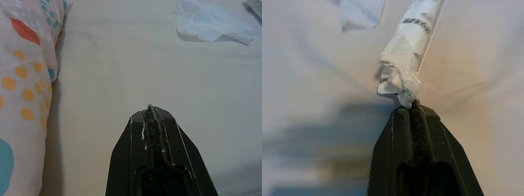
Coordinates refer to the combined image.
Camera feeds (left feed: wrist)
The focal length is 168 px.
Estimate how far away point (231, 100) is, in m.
0.201
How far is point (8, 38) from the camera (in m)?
0.201
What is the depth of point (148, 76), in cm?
26.3
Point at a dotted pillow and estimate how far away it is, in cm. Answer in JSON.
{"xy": [24, 81], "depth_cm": 18.6}
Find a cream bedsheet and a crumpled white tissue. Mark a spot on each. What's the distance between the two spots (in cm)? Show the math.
Cream bedsheet: pixel (122, 73), depth ≈ 28.3 cm
Crumpled white tissue: pixel (211, 20), depth ≈ 29.3 cm
Difference across the image ≈ 18.2 cm
Depth difference = 29.3 - 28.3 = 1.0 cm
Distance = sqrt(difference across the image^2 + depth difference^2) = sqrt(18.2^2 + 1.0^2) = 18.2 cm
